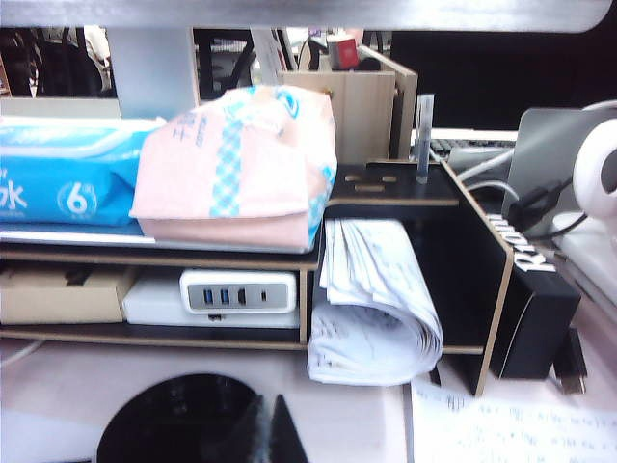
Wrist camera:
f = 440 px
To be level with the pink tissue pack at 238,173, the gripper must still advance 18.3 cm.
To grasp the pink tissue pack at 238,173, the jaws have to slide left.
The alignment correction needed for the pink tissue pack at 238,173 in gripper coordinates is 4.1 cm to the left and 2.8 cm down.
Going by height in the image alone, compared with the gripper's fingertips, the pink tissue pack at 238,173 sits higher.
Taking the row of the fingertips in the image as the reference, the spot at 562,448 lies below it.
